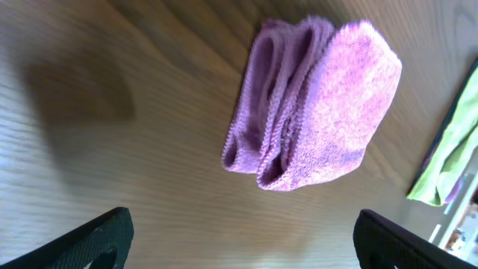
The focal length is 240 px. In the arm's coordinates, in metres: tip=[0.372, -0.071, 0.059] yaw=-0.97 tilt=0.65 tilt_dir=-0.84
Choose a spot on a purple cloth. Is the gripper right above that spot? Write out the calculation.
Purple cloth: pixel (323, 77)
Going straight down, the gripper lands at: (169, 155)
Gap right in the picture ≈ 0.080 m
Gap up in the picture ≈ 0.046 m
Picture right, in the arm's axes = (cos(yaw), sin(yaw)) = (cos(-0.97), sin(-0.97)) = (0.565, -0.825)
Picture up, in the arm's axes = (-sin(yaw), cos(yaw)) = (0.825, 0.565)
Move = gap right × picture right + gap up × picture up = 0.080 × (0.565, -0.825) + 0.046 × (0.825, 0.565) = (0.083, -0.040) m
Goal = tip + move = (0.372, -0.071) + (0.083, -0.040) = (0.455, -0.111) m
Distance to move = √(0.083² + (-0.040)²) = 0.092 m
Lined up (within 0.02 m)? 0.092 ≥ 0.02, so no
